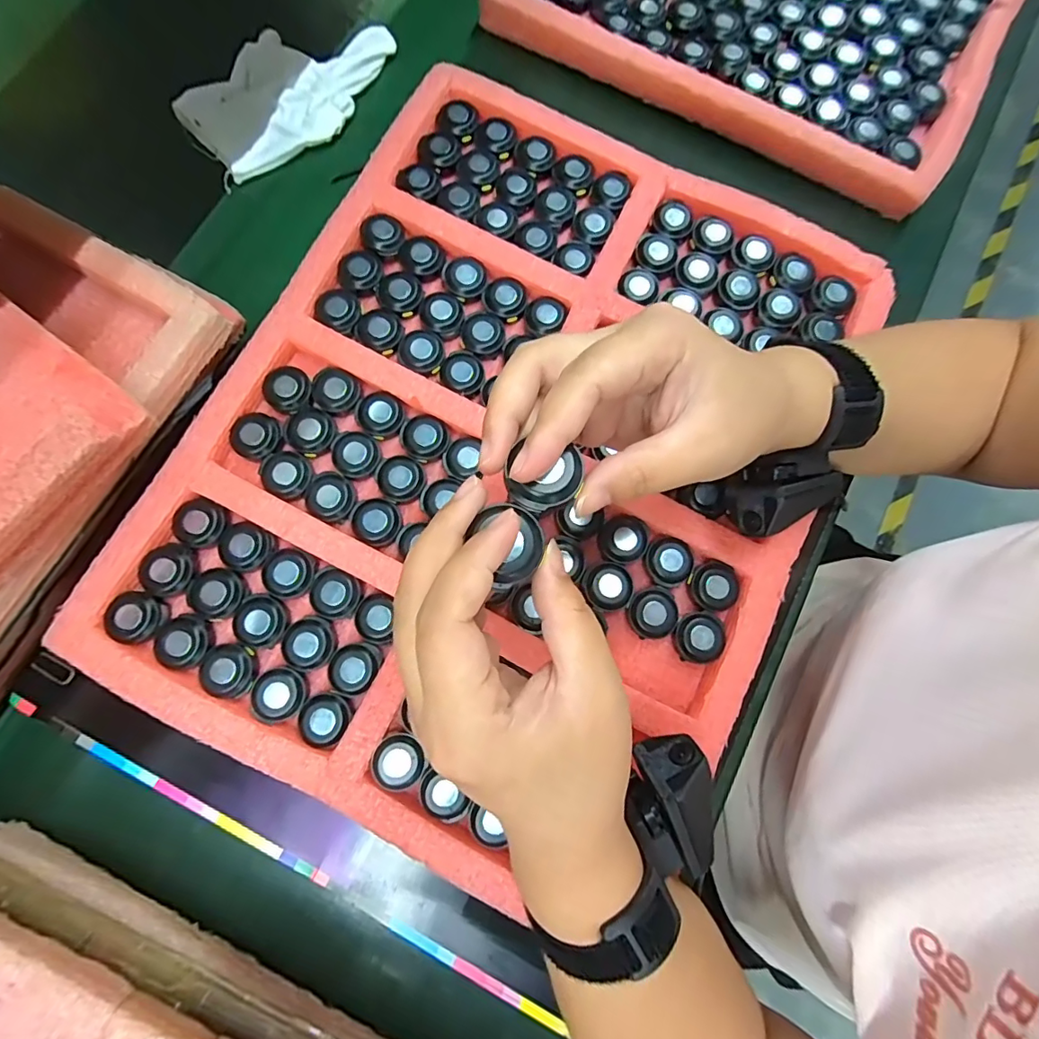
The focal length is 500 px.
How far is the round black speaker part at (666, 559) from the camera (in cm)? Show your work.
Endpoints: (644, 561), (694, 561)
Physical span ≈ 3.0 cm
Apparent span = 694 − 644 = 50 px
Distance = focal length × physical span ÷ apparent span = 500 × 3.0 ÷ 50 = 30.0 cm
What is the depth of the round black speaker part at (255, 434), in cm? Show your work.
Endpoints: (229, 437), (282, 437)
Physical span ≈ 3.3 cm
Apparent span = 282 − 229 = 53 px
Distance = focal length × physical span ÷ apparent span = 500 × 3.3 ÷ 53 = 31.1 cm
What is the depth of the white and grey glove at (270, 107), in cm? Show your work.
Endpoints: (207, 151), (383, 25)
Physical span ≈ 17.1 cm
Apparent span = √((383 − 207)² + (151 − 25)²) = 216 px
Distance = focal length × physical span ÷ apparent span = 500 × 17.1 ÷ 216 = 39.6 cm
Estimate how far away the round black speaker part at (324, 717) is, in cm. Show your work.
Endpoints: (324, 693), (324, 749)
Physical span ≈ 3.1 cm
Apparent span = 749 − 693 = 56 px
Distance = focal length × physical span ÷ apparent span = 500 × 3.1 ÷ 56 = 27.7 cm
